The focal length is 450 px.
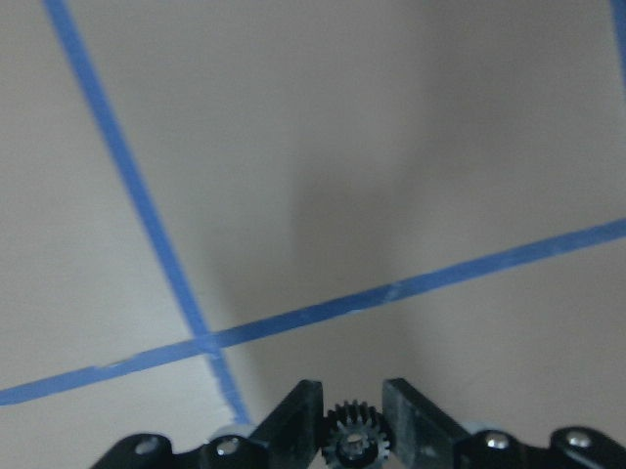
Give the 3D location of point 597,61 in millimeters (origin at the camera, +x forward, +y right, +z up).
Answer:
(211, 132, 82)

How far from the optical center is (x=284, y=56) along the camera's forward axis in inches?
8.32

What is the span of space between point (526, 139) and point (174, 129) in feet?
0.560

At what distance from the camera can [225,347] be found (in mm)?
247

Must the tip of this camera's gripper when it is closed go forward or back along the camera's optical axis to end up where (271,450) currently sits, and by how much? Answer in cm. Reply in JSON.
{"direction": "back", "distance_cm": 5.3}

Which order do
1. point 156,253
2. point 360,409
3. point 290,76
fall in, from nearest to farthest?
point 360,409, point 290,76, point 156,253

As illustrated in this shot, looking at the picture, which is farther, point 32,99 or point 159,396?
point 159,396

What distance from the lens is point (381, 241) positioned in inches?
9.15

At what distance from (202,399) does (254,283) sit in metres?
0.075

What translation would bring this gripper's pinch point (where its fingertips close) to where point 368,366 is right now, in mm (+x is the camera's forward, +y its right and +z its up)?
(89, 17, -14)

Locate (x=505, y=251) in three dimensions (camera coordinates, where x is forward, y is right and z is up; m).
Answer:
(0.233, 0.098, -0.008)

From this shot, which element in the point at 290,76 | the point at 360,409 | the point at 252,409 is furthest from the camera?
the point at 252,409

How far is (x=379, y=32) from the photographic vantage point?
8.22 inches

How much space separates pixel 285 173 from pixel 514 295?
13.6 centimetres

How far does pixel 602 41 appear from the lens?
209 millimetres

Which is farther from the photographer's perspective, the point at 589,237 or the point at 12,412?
the point at 12,412

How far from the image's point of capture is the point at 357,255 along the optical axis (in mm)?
234

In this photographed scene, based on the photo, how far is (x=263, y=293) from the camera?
239 mm

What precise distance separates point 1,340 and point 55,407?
0.157 ft

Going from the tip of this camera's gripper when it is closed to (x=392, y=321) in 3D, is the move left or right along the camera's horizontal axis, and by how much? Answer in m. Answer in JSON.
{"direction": "right", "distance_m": 0.029}

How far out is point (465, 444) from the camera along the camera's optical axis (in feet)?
0.351

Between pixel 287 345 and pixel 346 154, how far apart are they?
107 mm

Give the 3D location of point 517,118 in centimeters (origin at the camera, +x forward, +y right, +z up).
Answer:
(21.8, 9.7, 5.7)

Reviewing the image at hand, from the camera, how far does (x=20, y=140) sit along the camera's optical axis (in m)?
0.221

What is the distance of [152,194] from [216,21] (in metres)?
0.088

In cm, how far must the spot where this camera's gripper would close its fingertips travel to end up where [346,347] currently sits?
8.7

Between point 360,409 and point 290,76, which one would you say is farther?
point 290,76
